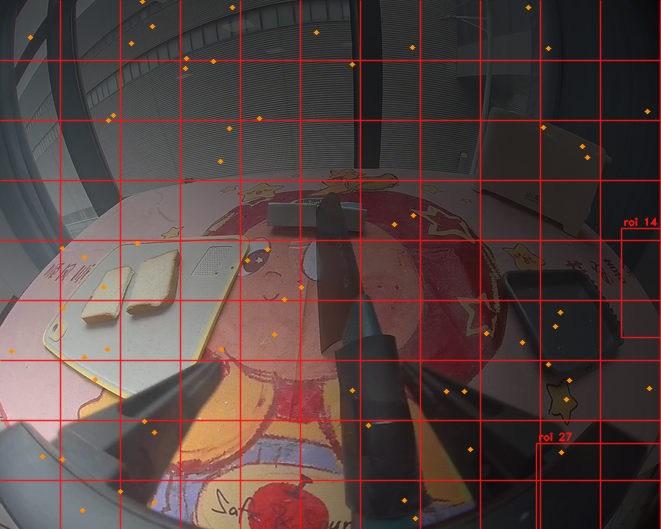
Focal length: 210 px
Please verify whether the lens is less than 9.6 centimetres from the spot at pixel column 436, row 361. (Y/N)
N.
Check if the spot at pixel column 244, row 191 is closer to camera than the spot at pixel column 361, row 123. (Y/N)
Y.
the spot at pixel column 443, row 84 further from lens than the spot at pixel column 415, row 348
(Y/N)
Y.
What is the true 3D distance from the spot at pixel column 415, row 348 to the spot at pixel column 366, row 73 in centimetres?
71.5
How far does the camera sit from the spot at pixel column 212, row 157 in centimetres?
80.1
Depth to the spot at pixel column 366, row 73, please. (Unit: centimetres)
48.6
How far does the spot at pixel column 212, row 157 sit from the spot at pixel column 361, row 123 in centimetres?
67.0
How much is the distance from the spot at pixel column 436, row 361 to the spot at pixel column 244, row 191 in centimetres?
39.3
